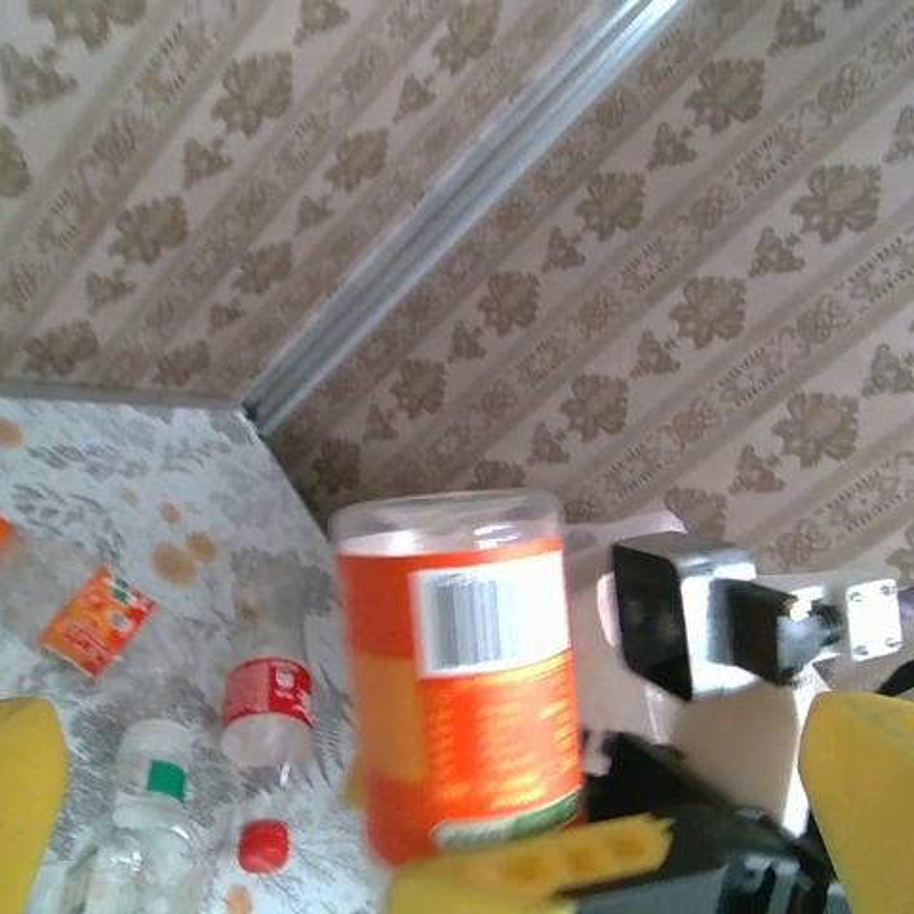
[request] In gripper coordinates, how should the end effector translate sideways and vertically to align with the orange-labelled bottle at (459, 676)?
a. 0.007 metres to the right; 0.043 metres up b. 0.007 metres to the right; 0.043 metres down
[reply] b
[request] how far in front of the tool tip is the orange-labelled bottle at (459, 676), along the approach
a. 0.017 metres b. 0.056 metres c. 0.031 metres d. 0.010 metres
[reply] b
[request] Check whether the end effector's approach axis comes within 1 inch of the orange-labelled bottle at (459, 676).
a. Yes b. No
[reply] b
